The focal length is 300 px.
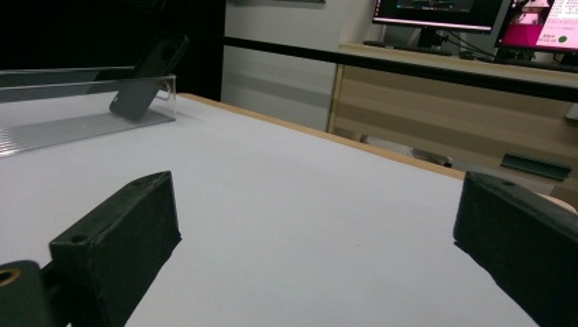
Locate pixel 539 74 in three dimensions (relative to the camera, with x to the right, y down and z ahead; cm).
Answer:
(92.2, -32.7, 108.2)

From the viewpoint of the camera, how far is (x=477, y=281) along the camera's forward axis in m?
0.224

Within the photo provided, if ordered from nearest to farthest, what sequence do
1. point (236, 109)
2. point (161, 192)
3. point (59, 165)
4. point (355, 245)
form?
point (161, 192) < point (355, 245) < point (59, 165) < point (236, 109)

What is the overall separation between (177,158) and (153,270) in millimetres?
308

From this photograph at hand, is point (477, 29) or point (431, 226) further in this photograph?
point (477, 29)

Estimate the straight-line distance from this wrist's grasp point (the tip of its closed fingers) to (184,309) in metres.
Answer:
0.127

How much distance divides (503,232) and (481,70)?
1.343 metres

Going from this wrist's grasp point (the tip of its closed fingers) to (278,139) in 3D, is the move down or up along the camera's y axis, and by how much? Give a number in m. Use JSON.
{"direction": "up", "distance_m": 0.043}

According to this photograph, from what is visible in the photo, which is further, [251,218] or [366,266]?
[251,218]

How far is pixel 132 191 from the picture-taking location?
2.99 inches

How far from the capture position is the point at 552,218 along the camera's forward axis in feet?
0.218

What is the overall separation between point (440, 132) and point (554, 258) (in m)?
1.444

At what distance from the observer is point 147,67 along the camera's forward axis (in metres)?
0.496

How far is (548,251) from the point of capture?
66 millimetres

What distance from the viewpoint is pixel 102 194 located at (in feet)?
0.912

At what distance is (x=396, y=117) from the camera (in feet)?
4.717

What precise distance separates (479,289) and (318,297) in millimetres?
122

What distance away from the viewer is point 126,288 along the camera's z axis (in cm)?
6.6

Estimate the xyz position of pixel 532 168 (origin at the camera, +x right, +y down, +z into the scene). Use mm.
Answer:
(1000, 22, 1204)

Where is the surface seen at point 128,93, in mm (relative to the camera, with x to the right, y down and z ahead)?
(-226, -98, 416)

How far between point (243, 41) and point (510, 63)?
1173 millimetres

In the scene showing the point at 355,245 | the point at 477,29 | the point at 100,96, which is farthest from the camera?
the point at 477,29

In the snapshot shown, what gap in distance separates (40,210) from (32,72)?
0.249 m

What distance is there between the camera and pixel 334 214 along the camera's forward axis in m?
0.290

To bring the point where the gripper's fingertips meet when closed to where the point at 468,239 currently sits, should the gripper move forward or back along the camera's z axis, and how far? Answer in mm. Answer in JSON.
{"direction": "back", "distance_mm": 23}

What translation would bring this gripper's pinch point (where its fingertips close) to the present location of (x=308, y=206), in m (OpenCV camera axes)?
(0.012, 0.037, 0.186)

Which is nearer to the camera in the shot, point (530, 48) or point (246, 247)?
point (246, 247)
